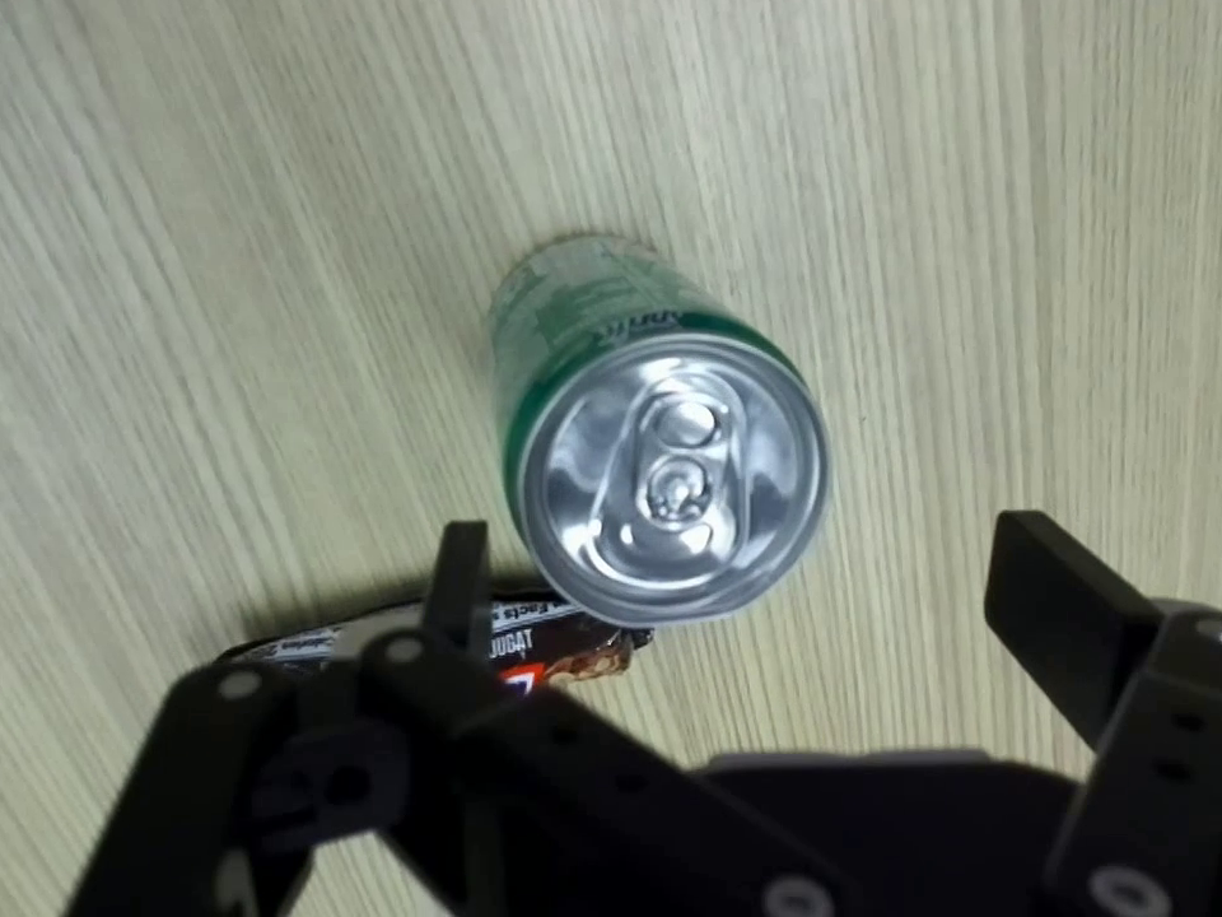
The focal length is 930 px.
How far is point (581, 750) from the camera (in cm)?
9.1
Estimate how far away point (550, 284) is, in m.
0.194
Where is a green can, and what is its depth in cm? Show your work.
Pixel: (656, 412)
Endpoints: (503, 448), (814, 403)
Span in pixels = √((814 - 503)² + (448 - 403)²) = 314 px
Real span ≈ 5.2 cm
Distance = focal length × real span / span in pixels = 930 × 5.2 / 314 = 15.4 cm
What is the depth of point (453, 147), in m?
0.230
